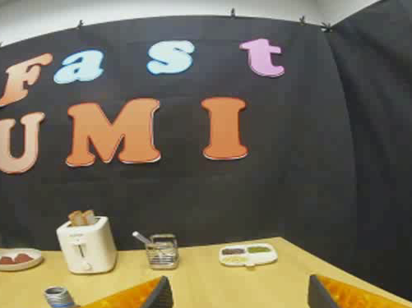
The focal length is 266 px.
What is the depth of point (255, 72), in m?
0.97
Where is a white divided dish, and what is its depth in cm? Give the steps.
Location: (249, 255)
Edges: (218, 257), (277, 253)
Size in the image = sqrt((277 - 218)**2 + (257 - 253)**2) = 59 px
Actual size ~ 16.9 cm
Depth = focal length * actual size / size in the image = 266 * 16.9 / 59 = 76.2 cm
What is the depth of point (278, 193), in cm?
96.3
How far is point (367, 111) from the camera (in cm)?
93.8
